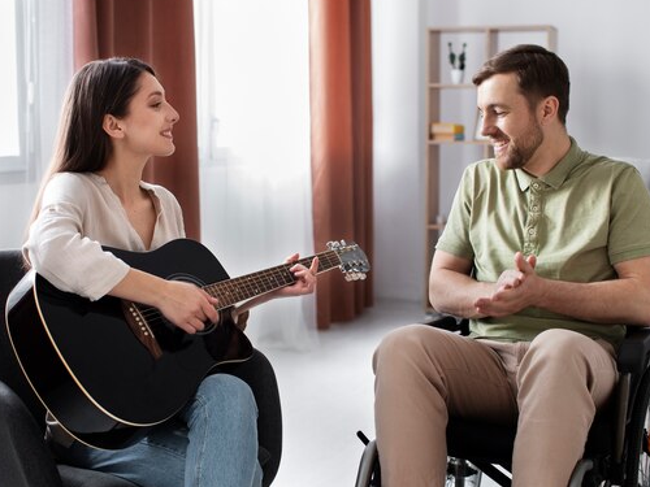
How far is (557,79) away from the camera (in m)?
2.13

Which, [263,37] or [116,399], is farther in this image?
[263,37]

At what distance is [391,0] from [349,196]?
4.11ft

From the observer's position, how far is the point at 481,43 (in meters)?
5.40

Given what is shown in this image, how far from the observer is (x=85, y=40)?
2.97 m

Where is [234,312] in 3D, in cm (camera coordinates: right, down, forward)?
(-17, 13, 190)

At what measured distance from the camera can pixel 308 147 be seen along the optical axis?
15.4 ft

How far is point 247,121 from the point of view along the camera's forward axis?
4.24m

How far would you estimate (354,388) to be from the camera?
3745 mm

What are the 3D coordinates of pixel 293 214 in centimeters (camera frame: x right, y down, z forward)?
(-14, -13, 457)

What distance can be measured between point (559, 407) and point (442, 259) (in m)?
0.55

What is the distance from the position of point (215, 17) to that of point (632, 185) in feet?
7.75

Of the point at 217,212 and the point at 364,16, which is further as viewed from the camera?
the point at 364,16

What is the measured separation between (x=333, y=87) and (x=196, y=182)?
1.37 metres

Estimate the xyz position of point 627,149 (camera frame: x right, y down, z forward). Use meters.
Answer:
(1.54, -0.48, 5.20)

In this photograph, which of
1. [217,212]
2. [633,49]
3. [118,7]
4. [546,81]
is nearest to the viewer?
[546,81]

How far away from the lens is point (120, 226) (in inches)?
72.3

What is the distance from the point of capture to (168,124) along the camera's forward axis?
1940mm

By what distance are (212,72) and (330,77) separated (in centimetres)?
93

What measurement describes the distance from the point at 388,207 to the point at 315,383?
78.9 inches

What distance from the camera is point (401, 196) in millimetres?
5608

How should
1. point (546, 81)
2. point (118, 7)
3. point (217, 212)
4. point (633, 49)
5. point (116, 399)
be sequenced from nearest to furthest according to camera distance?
point (116, 399) < point (546, 81) < point (118, 7) < point (217, 212) < point (633, 49)
